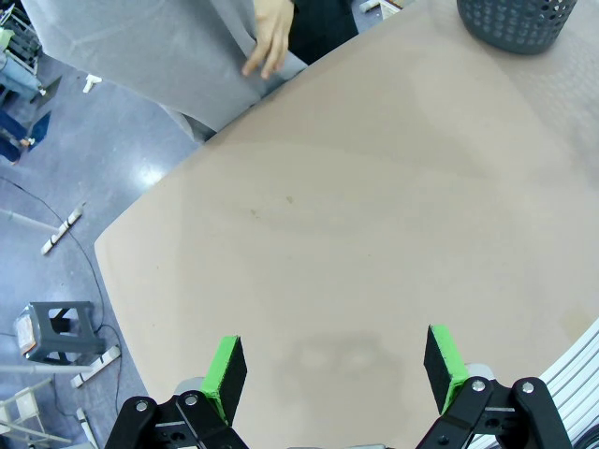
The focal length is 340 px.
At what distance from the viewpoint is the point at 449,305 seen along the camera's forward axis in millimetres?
383

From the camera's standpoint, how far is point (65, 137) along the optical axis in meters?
2.110

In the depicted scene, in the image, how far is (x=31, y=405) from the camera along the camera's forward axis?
4.637ft

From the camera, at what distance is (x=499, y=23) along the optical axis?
37.7 cm

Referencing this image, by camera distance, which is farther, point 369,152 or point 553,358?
point 369,152

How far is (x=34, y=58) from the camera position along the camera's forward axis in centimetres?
269.6

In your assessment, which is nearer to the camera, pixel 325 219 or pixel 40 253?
pixel 325 219

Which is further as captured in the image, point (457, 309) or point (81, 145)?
point (81, 145)

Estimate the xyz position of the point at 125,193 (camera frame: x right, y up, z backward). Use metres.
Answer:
(-0.973, 0.201, -1.735)

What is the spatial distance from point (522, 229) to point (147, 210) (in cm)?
58.9

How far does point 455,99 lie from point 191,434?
20.15 inches

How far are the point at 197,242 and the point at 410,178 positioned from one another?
0.331 meters

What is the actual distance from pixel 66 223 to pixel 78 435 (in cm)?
136.5

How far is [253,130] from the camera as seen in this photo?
0.531 meters

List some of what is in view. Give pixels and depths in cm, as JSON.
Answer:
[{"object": "bare table", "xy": [374, 205], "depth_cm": 44.3}]

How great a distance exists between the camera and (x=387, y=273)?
0.417m

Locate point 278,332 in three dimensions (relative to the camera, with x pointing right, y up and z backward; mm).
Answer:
(-27, -140, -441)

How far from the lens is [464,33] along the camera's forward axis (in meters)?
0.462
